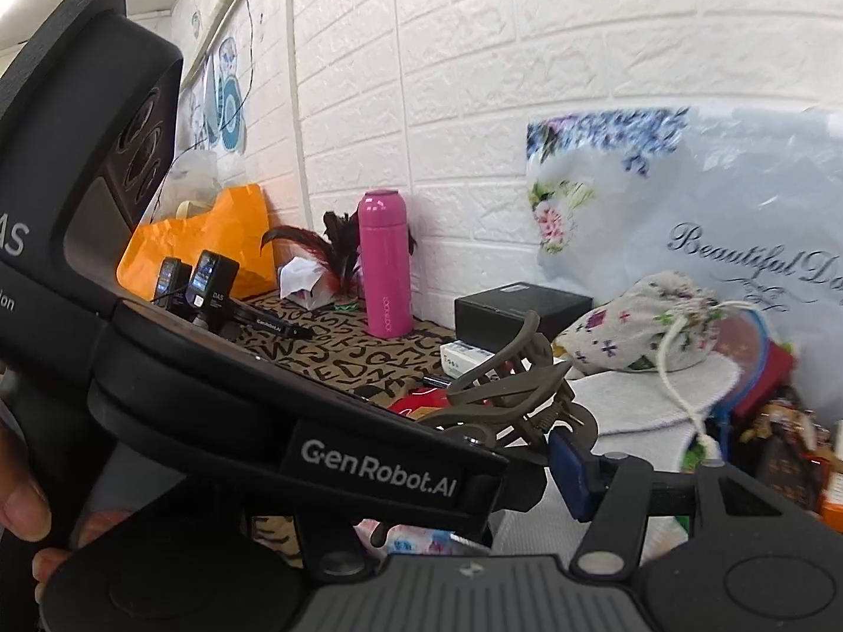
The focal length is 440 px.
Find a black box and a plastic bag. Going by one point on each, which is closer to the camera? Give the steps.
Black box: pixel (489, 317), depth ≈ 40.1 cm
Plastic bag: pixel (234, 227), depth ≈ 82.8 cm
Depths: 40.1 < 82.8
Closer to the camera: black box
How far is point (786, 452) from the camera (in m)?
0.209
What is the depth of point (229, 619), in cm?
4.0
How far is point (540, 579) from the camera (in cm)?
5.4
